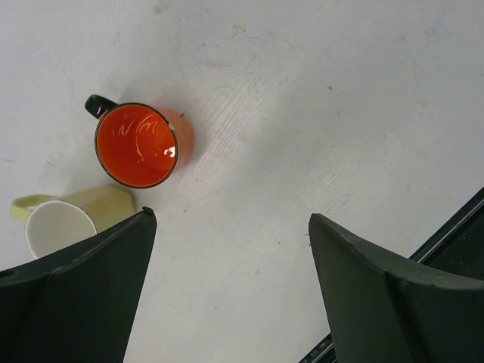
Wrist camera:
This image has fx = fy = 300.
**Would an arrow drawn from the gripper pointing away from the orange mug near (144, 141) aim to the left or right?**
right

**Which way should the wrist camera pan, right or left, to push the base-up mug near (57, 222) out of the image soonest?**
right

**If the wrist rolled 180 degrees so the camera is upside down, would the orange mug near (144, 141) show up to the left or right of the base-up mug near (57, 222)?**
left

